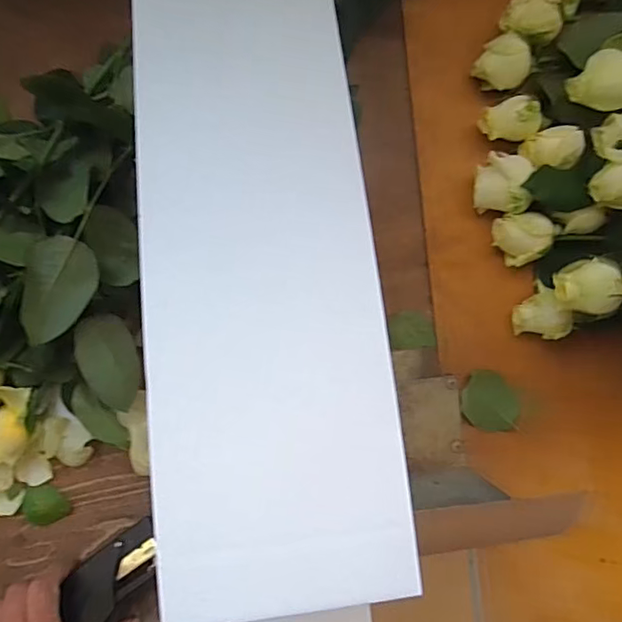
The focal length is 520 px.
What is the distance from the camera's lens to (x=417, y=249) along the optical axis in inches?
18.87

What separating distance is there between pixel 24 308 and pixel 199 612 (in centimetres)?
23.6

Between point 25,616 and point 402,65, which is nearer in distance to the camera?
point 25,616

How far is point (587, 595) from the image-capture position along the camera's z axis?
47.3 centimetres

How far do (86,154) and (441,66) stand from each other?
0.31 m

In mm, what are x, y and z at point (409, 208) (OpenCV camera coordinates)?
(90, -94, 480)

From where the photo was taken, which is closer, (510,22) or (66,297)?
(66,297)

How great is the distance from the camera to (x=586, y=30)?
0.44 metres

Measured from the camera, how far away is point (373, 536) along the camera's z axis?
0.25 meters

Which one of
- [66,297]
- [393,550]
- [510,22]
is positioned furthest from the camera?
[510,22]

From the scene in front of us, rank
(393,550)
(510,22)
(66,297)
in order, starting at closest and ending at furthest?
1. (393,550)
2. (66,297)
3. (510,22)

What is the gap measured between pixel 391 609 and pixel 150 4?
48.7cm

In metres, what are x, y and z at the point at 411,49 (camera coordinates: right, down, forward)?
(0.089, -0.232, 0.470)

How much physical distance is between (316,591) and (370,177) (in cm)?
35.7

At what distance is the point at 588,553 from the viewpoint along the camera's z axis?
47.2 cm

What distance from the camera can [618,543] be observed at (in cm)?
47.8

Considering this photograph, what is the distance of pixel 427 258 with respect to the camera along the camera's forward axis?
0.48 meters

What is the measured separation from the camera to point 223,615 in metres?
0.24

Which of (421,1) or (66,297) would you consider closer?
(66,297)

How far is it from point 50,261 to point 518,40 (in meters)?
0.41

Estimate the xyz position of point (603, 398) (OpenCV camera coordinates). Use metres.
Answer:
(0.275, 0.083, 0.483)

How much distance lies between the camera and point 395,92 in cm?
48.2

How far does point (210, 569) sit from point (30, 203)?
0.30 m
